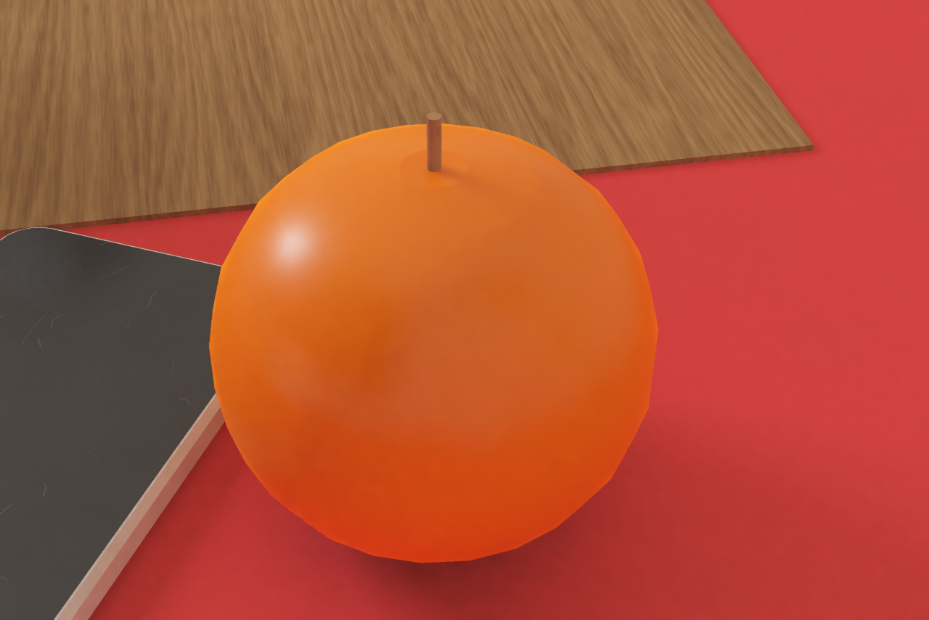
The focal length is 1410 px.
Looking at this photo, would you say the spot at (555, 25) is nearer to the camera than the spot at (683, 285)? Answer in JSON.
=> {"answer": false}
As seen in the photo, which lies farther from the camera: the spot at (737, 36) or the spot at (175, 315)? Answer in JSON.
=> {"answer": "spot at (737, 36)"}
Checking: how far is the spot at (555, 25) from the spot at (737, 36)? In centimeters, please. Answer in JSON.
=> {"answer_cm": 5.7}
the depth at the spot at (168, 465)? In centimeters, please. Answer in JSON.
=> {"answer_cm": 27.9}
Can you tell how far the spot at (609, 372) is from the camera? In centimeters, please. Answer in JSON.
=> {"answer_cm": 23.5}
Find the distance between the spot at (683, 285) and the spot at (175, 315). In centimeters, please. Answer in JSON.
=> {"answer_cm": 12.0}
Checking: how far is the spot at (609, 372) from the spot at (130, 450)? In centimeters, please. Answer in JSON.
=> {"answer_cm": 10.3}
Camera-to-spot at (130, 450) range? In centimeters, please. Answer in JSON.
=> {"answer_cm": 28.2}
